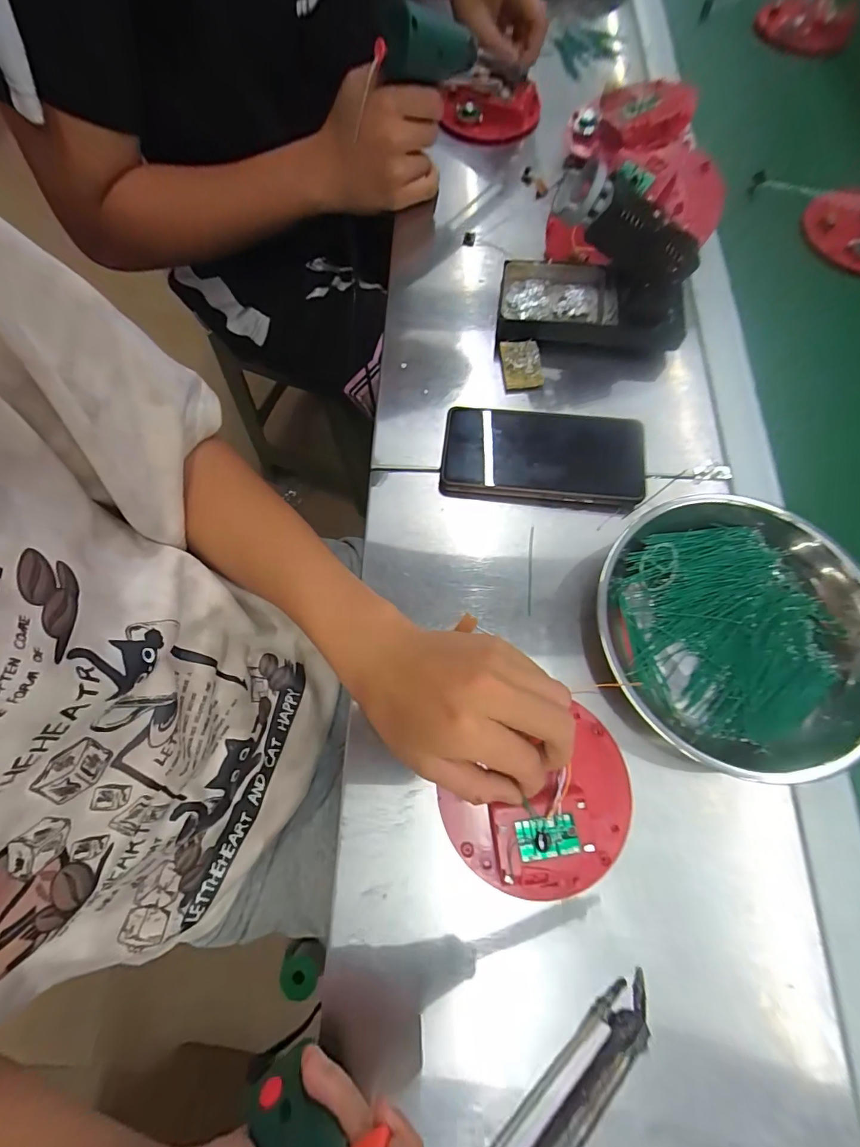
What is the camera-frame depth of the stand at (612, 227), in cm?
37.3
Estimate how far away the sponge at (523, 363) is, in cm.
40.7
